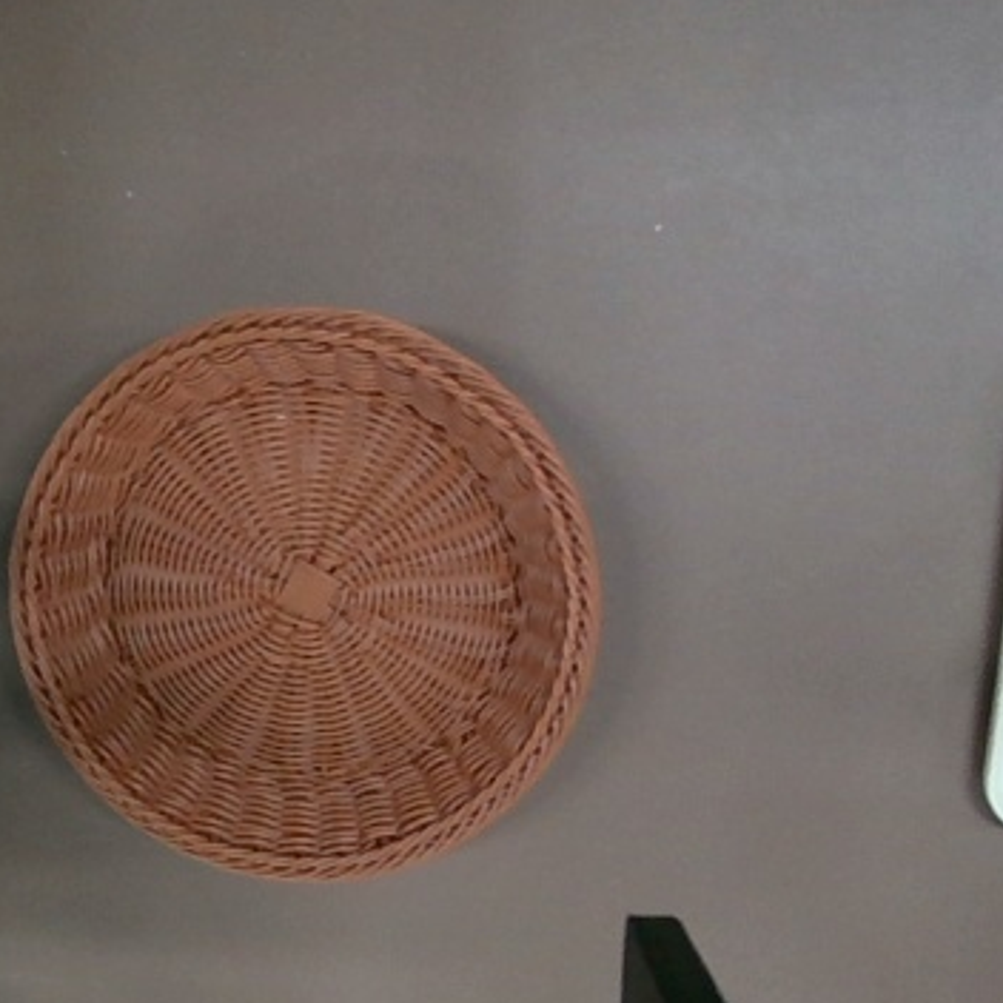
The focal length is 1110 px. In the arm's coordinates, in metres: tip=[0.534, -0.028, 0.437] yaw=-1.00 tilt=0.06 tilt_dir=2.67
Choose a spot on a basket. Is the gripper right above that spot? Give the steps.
Basket: pixel (303, 588)
Where the gripper would land: (404, 521)
Offset right in the picture ≈ -0.053 m
Offset up in the picture ≈ -0.036 m
Picture right, in the arm's axes = (cos(yaw), sin(yaw)) = (cos(-1.00), sin(-1.00)) = (0.540, -0.841)
Picture up, in the arm's axes = (-sin(yaw), cos(yaw)) = (0.841, 0.540)
Move = offset right × picture right + offset up × picture up = -0.053 × (0.540, -0.841) + (-0.036) × (0.841, 0.540) = (-0.059, 0.025) m
New position = tip + move = (0.534, -0.028) + (-0.059, 0.025) = (0.475, -0.003) m
Length of the move = √((-0.059)² + 0.025²) = 0.064 m
Lined up (within 0.02 m)? 0.064 ≥ 0.02, so no
